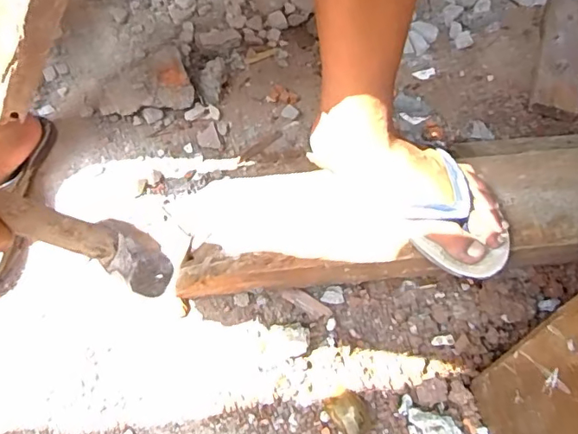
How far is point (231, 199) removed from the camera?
2.147ft

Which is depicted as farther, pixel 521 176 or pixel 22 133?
pixel 22 133

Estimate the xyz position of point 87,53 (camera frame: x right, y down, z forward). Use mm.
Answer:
(-310, -252, 800)

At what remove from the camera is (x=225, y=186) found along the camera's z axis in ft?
2.164

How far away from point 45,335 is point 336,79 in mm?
438

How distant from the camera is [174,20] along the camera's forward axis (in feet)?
2.681

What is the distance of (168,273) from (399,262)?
10.19 inches

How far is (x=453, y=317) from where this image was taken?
0.587 metres

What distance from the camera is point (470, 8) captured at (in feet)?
2.664

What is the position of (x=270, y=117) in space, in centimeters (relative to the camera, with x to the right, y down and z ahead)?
(-2.5, -14.1, 72.6)

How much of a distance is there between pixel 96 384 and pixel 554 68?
2.385ft

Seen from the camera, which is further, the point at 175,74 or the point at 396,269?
the point at 175,74

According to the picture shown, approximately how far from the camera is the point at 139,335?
0.591 metres

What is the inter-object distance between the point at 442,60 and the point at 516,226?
33.2 cm

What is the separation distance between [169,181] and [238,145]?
0.105m

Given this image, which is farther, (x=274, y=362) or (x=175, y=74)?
(x=175, y=74)

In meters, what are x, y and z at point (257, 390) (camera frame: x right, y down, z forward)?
(-0.033, 0.183, 0.542)

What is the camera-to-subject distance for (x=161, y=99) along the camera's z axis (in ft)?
2.347

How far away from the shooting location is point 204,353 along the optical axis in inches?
22.47

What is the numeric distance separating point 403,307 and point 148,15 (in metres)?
0.602

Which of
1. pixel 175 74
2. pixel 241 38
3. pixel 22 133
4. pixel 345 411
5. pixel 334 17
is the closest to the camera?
pixel 334 17

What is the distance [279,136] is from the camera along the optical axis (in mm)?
710

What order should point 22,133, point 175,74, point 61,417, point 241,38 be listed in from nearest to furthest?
point 61,417, point 22,133, point 175,74, point 241,38
